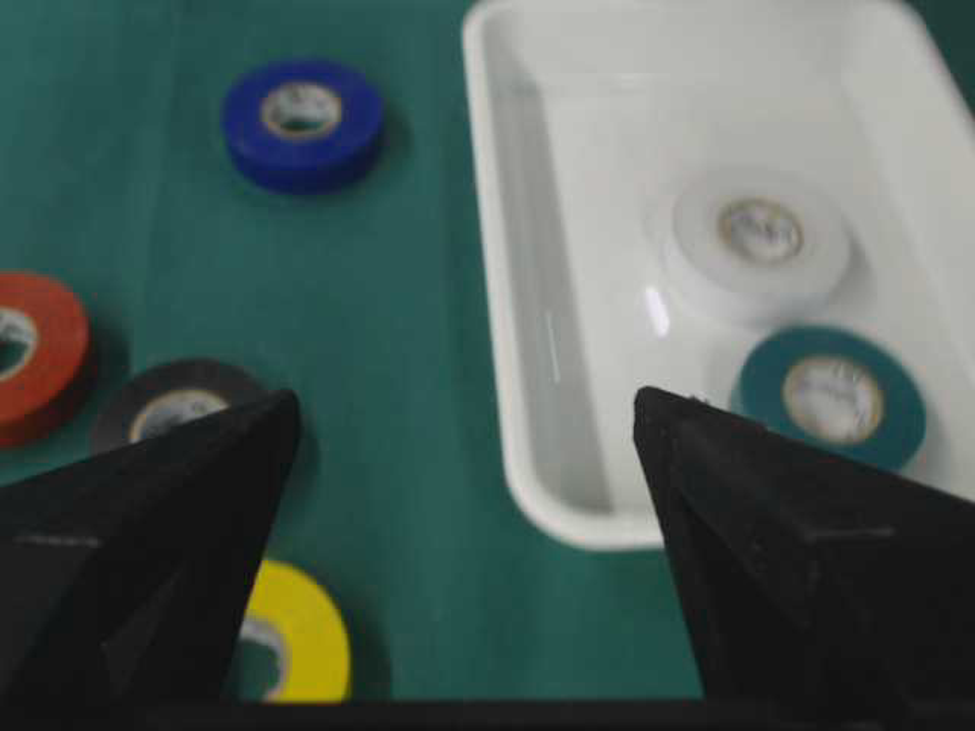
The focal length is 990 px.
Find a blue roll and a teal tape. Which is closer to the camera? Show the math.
Blue roll: pixel (302, 121), depth ≈ 47.5 cm
Teal tape: pixel (817, 384), depth ≈ 38.3 cm
Compare the depths: 38.3 < 47.5
Closer to the camera: teal tape
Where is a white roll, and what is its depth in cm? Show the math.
Pixel: (756, 250)
Endpoints: (670, 227), (847, 266)
Size in the image = √((847 - 670)² + (266 - 227)²) = 181 px
Real size ≈ 7.5 cm
Distance = focal length × real size / size in the image = 990 × 7.5 / 181 = 41.0 cm
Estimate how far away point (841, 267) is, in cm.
41.3
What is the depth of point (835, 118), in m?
0.493
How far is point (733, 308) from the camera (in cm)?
40.9
